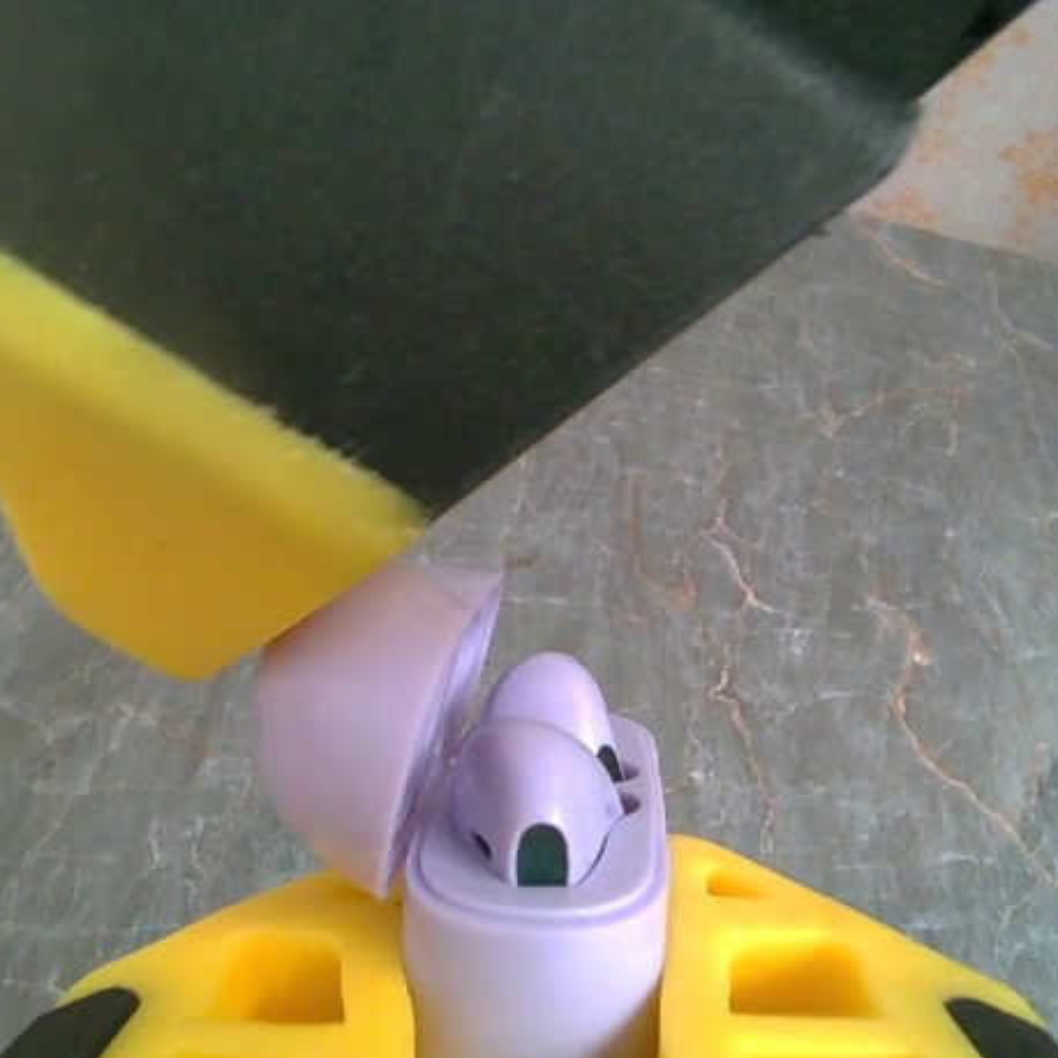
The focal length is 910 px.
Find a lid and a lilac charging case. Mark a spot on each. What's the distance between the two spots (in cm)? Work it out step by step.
Lid: at (352, 742), depth ≈ 6.5 cm
Lilac charging case: at (537, 971), depth ≈ 6.0 cm
Gap across the image ≈ 1.9 cm
Depth gap = 6.5 - 6.0 = 0.5 cm
Total distance = sqrt(gap across the image^2 + depth gap^2) = sqrt(1.9^2 + 0.5^2) = 2.0 cm
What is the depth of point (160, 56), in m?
0.05
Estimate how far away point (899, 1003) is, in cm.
6.1
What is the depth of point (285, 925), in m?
0.07
